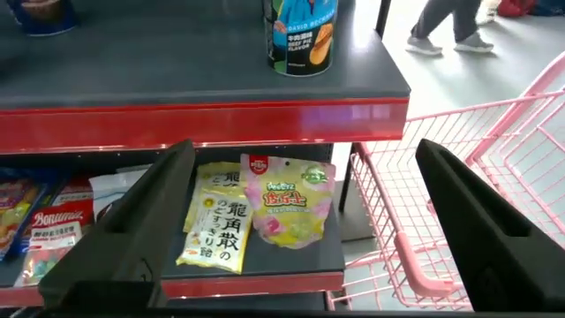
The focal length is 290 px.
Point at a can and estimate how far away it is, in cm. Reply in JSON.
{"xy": [298, 20], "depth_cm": 23.6}
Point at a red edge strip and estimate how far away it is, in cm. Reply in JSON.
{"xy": [301, 283], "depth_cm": 57.7}
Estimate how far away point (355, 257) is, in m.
1.107
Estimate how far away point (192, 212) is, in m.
0.644
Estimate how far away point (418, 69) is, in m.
2.292
